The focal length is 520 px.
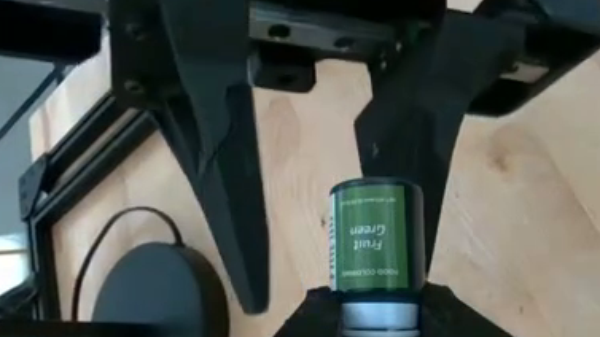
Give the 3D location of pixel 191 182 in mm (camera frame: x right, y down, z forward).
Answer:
(-26, 4, 126)

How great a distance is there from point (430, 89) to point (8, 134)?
2.82 meters

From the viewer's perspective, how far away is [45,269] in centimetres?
55.1

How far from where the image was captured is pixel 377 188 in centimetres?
9.7

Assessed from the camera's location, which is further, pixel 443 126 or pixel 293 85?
pixel 293 85

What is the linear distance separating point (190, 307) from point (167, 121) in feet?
0.93

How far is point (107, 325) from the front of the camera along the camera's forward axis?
0.39 m

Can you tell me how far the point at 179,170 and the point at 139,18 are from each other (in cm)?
36.3

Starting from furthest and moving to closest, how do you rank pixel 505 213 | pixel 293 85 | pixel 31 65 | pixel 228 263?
1. pixel 31 65
2. pixel 505 213
3. pixel 293 85
4. pixel 228 263

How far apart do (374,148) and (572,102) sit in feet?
0.61

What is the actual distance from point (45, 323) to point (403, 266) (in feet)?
1.11

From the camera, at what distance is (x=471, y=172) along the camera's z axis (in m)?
0.31

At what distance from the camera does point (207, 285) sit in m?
0.40

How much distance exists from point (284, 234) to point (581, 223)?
20.2 cm

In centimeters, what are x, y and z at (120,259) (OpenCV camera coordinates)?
(-15.7, 8.1, 45.4)

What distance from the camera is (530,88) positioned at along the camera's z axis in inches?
6.95

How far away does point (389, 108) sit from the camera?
0.485ft

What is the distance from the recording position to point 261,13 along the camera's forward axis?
137mm

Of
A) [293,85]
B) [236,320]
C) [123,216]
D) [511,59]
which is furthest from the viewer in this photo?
[123,216]

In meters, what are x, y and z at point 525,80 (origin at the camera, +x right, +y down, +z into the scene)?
(0.077, -0.030, 0.175)

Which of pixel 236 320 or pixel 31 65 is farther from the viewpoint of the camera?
pixel 31 65

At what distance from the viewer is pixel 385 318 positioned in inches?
3.50

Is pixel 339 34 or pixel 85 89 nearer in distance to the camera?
pixel 339 34
